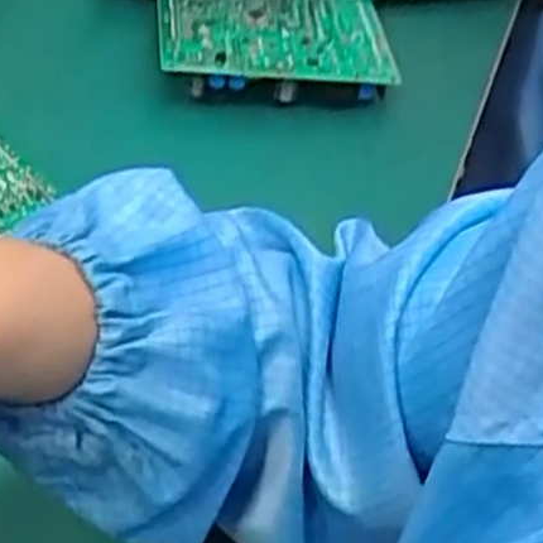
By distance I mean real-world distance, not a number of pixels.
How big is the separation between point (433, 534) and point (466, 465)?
3.5 cm

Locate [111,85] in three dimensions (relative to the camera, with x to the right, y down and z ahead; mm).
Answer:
(-115, -134, 721)

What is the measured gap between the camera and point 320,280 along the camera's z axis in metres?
0.387

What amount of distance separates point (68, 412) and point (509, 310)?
0.138m

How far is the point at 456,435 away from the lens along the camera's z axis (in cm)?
31.5

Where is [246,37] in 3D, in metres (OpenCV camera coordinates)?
(-0.015, -0.135, 0.589)

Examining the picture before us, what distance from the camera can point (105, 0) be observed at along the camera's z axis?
64.6cm

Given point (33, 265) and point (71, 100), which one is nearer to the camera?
point (33, 265)

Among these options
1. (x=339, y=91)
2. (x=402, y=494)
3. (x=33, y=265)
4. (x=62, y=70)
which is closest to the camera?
(x=33, y=265)

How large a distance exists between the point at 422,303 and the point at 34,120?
45.2 cm

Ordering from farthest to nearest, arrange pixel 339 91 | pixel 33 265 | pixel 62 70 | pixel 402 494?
pixel 62 70 → pixel 339 91 → pixel 402 494 → pixel 33 265

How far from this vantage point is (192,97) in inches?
22.88

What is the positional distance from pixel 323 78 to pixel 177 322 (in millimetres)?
297

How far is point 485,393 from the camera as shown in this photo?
30.5cm

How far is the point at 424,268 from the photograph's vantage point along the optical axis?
36.2 cm

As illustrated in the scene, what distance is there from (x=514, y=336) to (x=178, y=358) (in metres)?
0.100

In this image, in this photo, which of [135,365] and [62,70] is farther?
[62,70]

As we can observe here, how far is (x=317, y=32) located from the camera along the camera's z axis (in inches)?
23.88

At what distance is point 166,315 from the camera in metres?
0.319

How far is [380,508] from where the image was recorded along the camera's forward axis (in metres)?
0.364

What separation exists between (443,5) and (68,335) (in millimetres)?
438

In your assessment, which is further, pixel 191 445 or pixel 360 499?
pixel 360 499

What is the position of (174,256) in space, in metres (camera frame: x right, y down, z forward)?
(-0.032, -0.005, 0.328)
